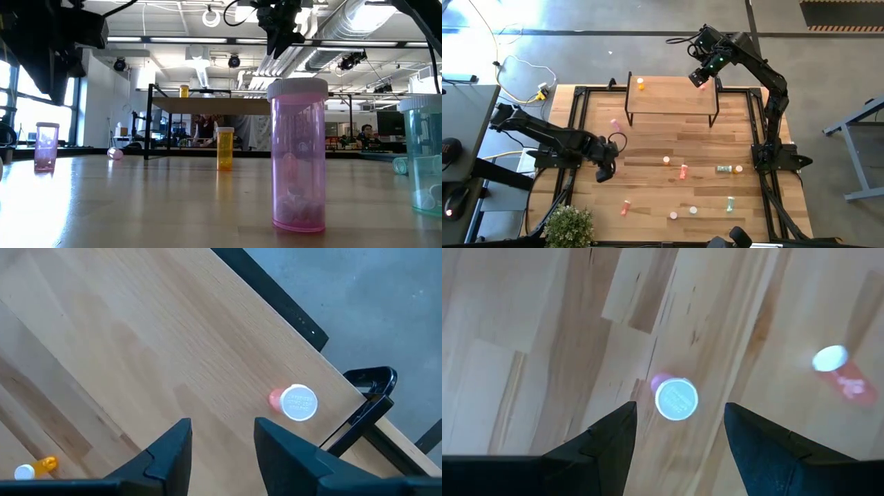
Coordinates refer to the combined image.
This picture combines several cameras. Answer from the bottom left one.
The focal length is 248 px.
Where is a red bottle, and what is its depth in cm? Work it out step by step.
Location: (296, 402)
Opposite edges: (285, 415), (302, 385)
Apparent span = sqrt((302 - 285)^2 + (415 - 385)^2) = 34 px
Physical span ≈ 2.6 cm
Depth = focal length * physical span / apparent span = 248 * 2.6 / 34 = 19.0 cm
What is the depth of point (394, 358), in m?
1.157
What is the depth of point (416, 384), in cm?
115.0
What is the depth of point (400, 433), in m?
0.367
